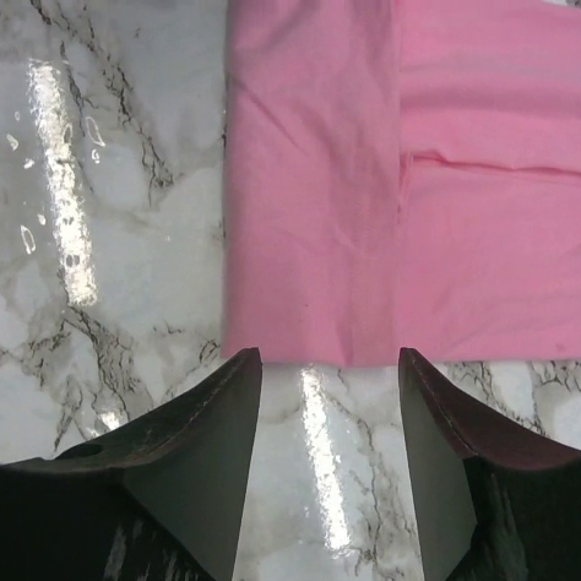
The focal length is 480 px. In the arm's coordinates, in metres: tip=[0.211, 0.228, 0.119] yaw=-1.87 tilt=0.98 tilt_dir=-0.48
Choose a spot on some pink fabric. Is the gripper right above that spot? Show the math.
Pink fabric: pixel (468, 178)
Where the gripper would land: (288, 353)
Offset right in the picture ≈ 0.105 m
Offset up in the picture ≈ 0.098 m
Picture right, in the arm's axes = (cos(yaw), sin(yaw)) = (cos(-1.87), sin(-1.87)) = (-0.295, -0.956)
Picture up, in the arm's axes = (-sin(yaw), cos(yaw)) = (0.956, -0.295)
Move = offset right · picture right + offset up · picture up = 0.105 · (-0.295, -0.956) + 0.098 · (0.956, -0.295) = (0.063, -0.129) m
New position = tip + move = (0.211, 0.228) + (0.063, -0.129) = (0.274, 0.099) m
Length of the move = √(0.063² + (-0.129)²) = 0.144 m
Lined up (within 0.02 m)? 0.144 ≥ 0.02, so no
